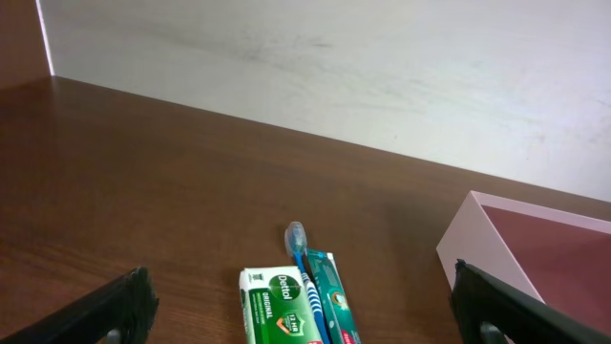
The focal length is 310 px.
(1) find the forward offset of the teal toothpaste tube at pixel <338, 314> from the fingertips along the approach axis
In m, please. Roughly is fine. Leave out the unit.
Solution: 0.11
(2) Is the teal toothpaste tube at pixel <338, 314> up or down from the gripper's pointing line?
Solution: down
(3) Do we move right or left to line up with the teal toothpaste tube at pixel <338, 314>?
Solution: right
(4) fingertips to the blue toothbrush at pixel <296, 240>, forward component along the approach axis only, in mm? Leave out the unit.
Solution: 195
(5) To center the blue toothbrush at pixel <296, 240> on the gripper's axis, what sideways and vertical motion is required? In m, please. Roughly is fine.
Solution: left by 0.01 / down by 0.14
